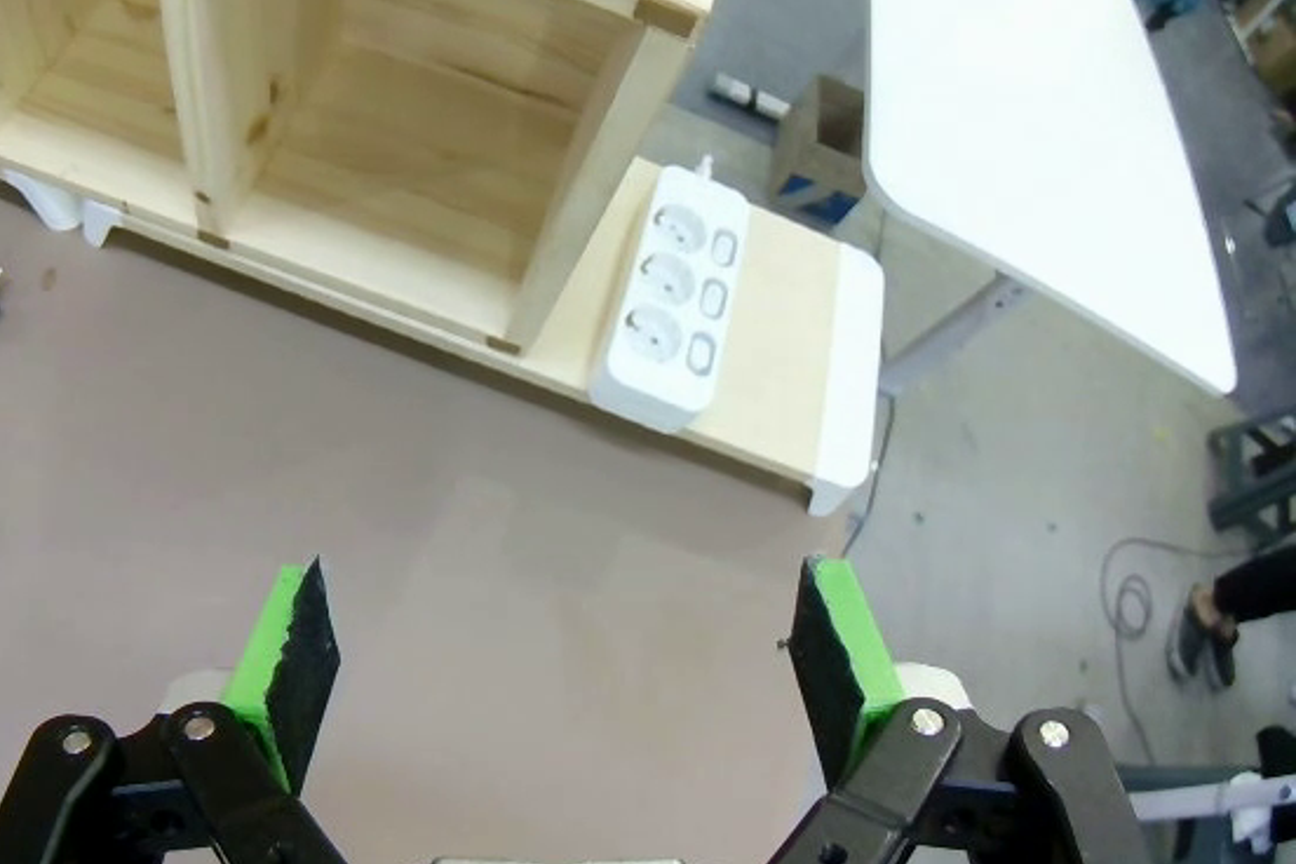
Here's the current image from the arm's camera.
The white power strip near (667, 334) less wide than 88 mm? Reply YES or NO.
YES.
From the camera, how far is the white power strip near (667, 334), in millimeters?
503
